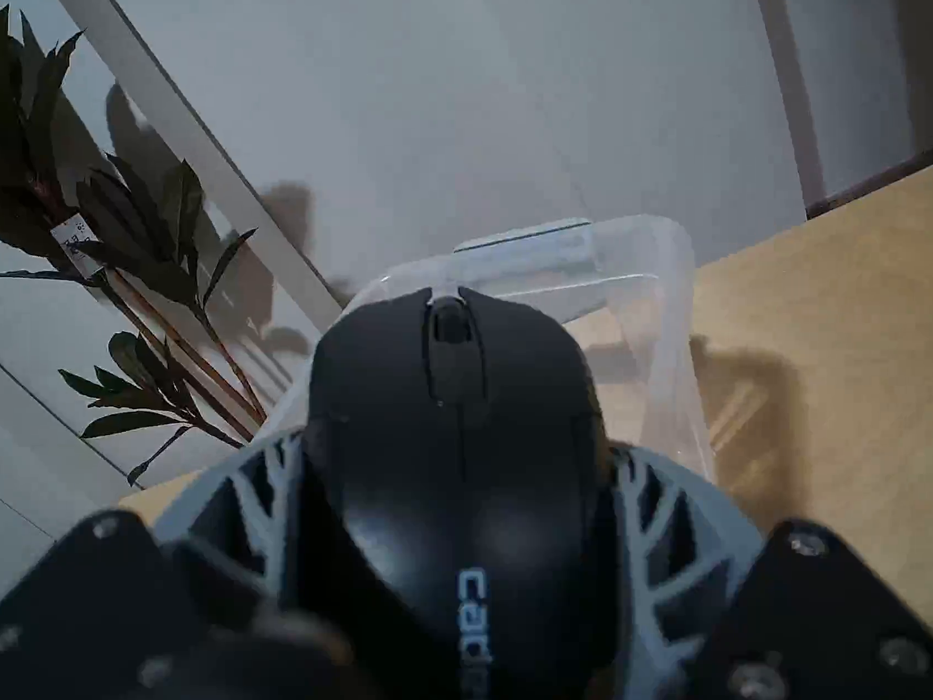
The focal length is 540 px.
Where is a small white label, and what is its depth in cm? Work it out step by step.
Location: (73, 232)
Endpoints: (64, 221), (97, 272)
Span in the image = sqrt((97 - 64)^2 + (272 - 221)^2) = 61 px
Real span: about 12.7 cm
Distance from the camera = focal length * real span / span in the image = 540 * 12.7 / 61 = 112.4 cm
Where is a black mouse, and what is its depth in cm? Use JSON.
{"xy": [456, 511], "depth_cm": 8.4}
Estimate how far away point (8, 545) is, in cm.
195.8
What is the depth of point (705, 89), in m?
1.192
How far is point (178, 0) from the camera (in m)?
1.221
